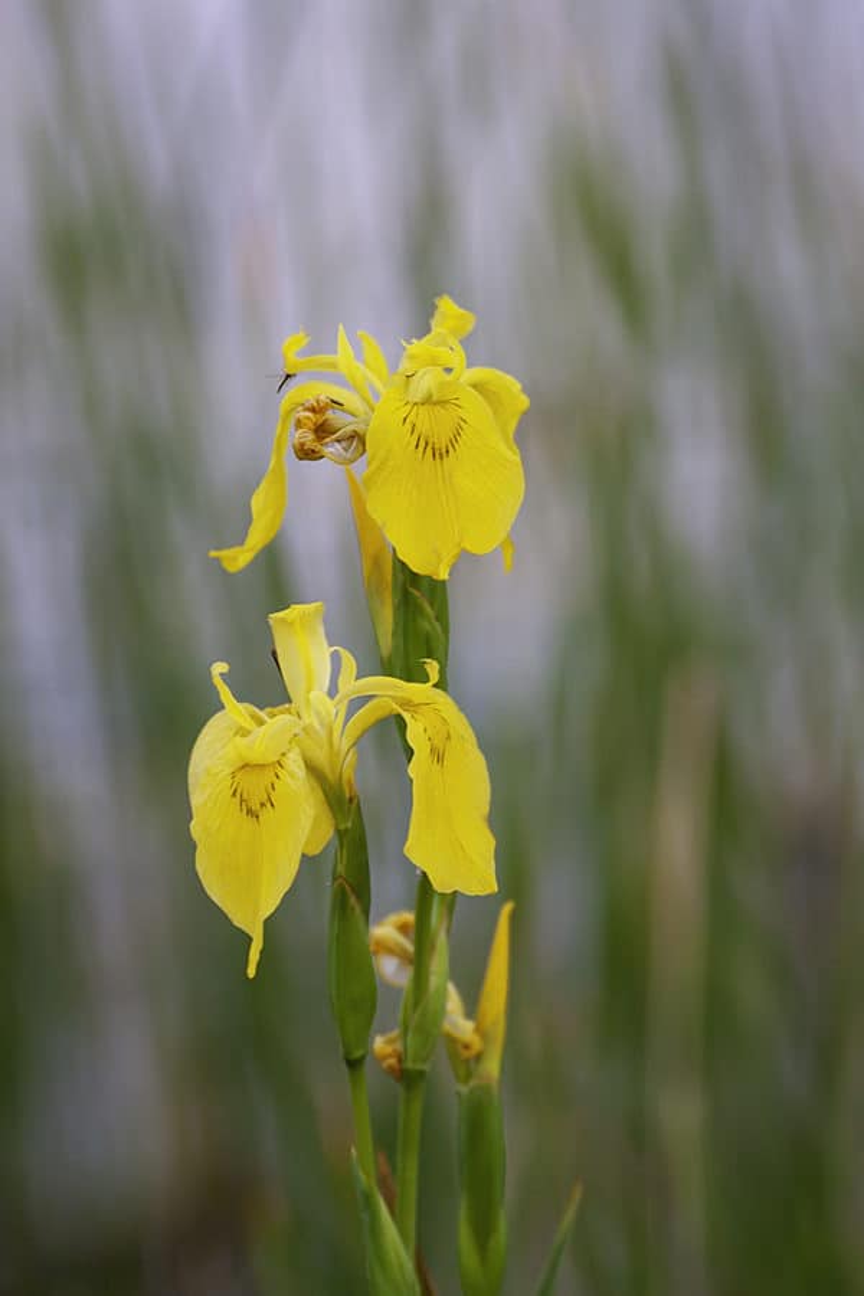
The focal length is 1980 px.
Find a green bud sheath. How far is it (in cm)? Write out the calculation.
Location: (350, 942)
Opposite edges: (353, 804), (353, 1060)
Size in the image = 1060 - 804 = 256 px
Real size ~ 6.3 cm
Depth = focal length * real size / size in the image = 1980 * 6.3 / 256 = 48.7 cm
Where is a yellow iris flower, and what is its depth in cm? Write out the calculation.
Location: (313, 782)
Opposite edges: (189, 794), (483, 759)
Size in the image = sqrt((483 - 189)**2 + (794 - 759)**2) = 296 px
Real size ~ 7.2 cm
Depth = focal length * real size / size in the image = 1980 * 7.2 / 296 = 48.2 cm
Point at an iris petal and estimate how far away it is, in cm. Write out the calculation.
Location: (437, 782)
Opposite edges: (385, 676), (483, 894)
Size in the image = sqrt((483 - 385)**2 + (894 - 676)**2) = 239 px
Real size ~ 5.8 cm
Depth = focal length * real size / size in the image = 1980 * 5.8 / 239 = 48.1 cm
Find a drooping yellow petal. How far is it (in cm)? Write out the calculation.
Location: (249, 817)
Opposite edges: (235, 716), (249, 975)
Size in the image = sqrt((249 - 235)**2 + (975 - 716)**2) = 259 px
Real size ~ 6.3 cm
Depth = focal length * real size / size in the image = 1980 * 6.3 / 259 = 48.2 cm
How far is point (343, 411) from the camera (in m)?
0.522
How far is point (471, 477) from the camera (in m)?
0.487
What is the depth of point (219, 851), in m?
0.474
